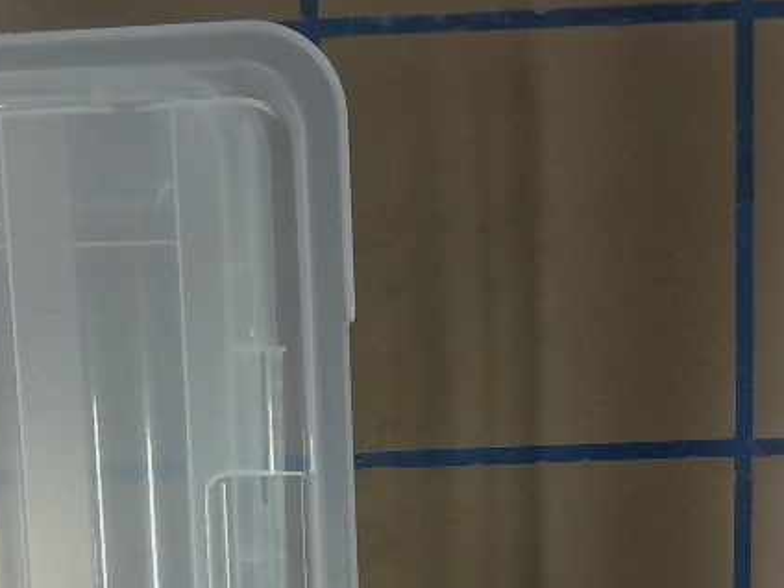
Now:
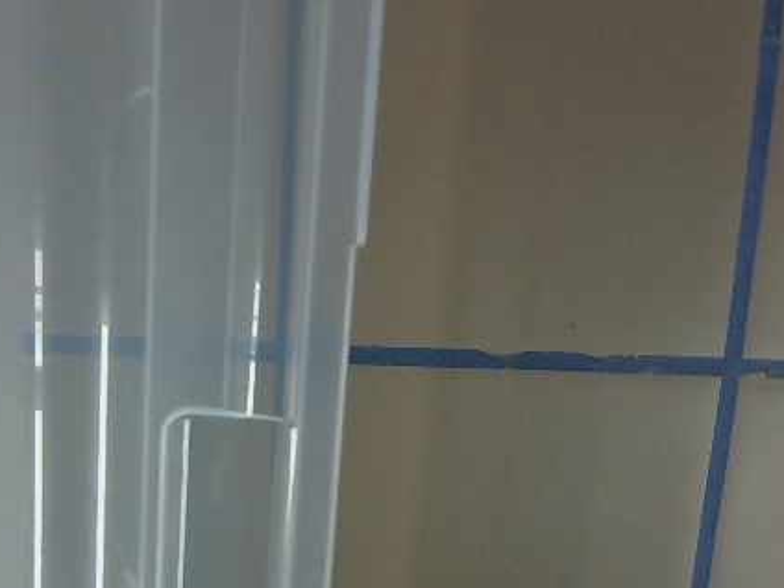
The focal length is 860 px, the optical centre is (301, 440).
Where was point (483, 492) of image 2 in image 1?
out of view
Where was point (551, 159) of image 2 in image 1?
out of view
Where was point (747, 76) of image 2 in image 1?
out of view
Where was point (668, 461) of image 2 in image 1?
out of view
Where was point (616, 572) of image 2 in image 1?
out of view
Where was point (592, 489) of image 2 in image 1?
out of view
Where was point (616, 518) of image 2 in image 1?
out of view
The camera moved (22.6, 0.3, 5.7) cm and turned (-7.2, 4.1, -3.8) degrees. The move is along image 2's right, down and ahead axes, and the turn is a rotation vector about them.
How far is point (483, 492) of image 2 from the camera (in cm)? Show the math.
Match in image 1: out of view, so can't triangulate
Depth ≈ 46.6 cm
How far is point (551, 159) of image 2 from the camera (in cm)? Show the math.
Match in image 1: out of view, so can't triangulate
Depth ≈ 42.7 cm
